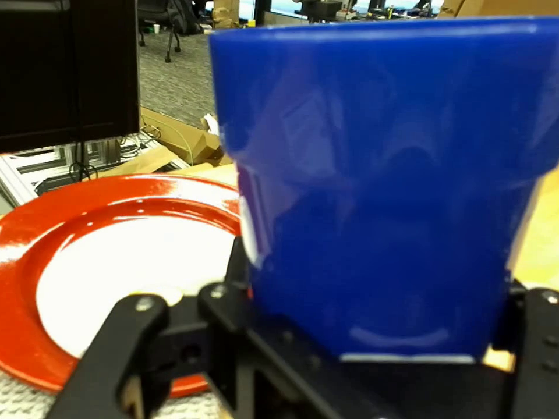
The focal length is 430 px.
distance from the surface at [195, 149] to the surface at [549, 230]? Tell me briefly.

It's about 2.266 m.

Is the surface at [549, 230] farther from the camera than the surface at [321, 172], or is it the other way around? Tell me briefly.

The surface at [549, 230] is farther.

how far is the surface at [321, 172] from the surface at [294, 167] in real life
Tell me briefly.

Just about 0.006 m.

How far is the surface at [195, 149] from where the picture was taken? Tell me briefly.

About 2.593 m from the camera.

How far is the surface at [12, 294] from where the picture was taken? Tell me briefly.

I'd say 0.300 m.

Quick check: how far is the surface at [304, 164] from the surface at [399, 113]? Tell me briefly.

That's roughly 0.020 m.

please estimate depth for the surface at [304, 164]
Tell me briefly.

0.084 m, roughly.

I need to know: is the surface at [294, 167] over 0.12 m from the camera?

no

